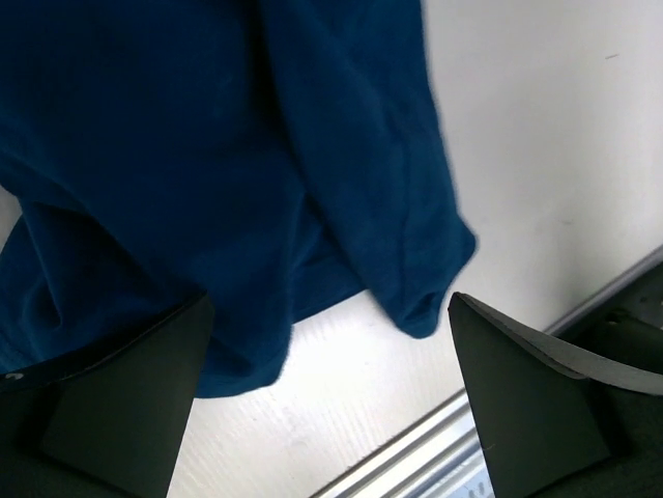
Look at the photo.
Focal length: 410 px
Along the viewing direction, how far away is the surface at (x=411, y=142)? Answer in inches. 6.8 inches.
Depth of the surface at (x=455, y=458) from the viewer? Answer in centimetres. 31.6 centimetres.
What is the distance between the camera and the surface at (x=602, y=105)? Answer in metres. 0.272 metres.
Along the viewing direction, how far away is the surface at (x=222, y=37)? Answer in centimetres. 13.5 centimetres.
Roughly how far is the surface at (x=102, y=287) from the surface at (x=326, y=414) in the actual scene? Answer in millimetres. 156 millimetres.
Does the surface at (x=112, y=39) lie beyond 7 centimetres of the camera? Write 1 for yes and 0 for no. 1
